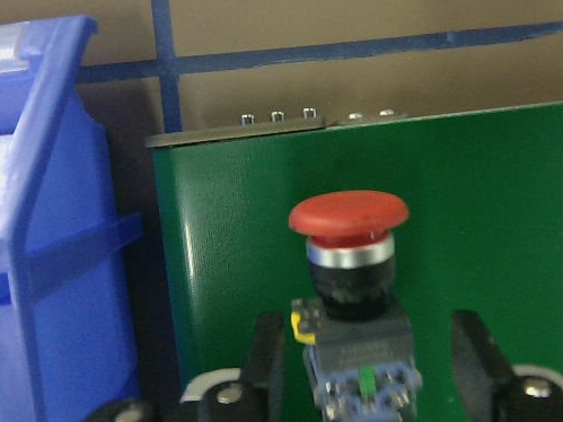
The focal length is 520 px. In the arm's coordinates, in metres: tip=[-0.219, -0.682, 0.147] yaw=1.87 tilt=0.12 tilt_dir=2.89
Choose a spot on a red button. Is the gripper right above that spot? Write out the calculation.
Red button: pixel (345, 213)
Going straight down, the gripper lands at: (359, 324)
Error right in the picture ≈ -0.003 m
Error up in the picture ≈ 0.037 m
Picture right, in the arm's axes = (cos(yaw), sin(yaw)) = (cos(1.87), sin(1.87)) = (-0.295, 0.956)
Picture up, in the arm's axes = (-sin(yaw), cos(yaw)) = (-0.956, -0.295)
Move = error right × picture right + error up × picture up = -0.003 × (-0.295, 0.956) + 0.037 × (-0.956, -0.295) = (-0.034, -0.014) m
New position = tip + move = (-0.219, -0.682) + (-0.034, -0.014) = (-0.253, -0.696) m
Distance to move = √((-0.034)² + (-0.014)²) = 0.037 m
Lined up (within 0.02 m)? 0.037 ≥ 0.02, so no
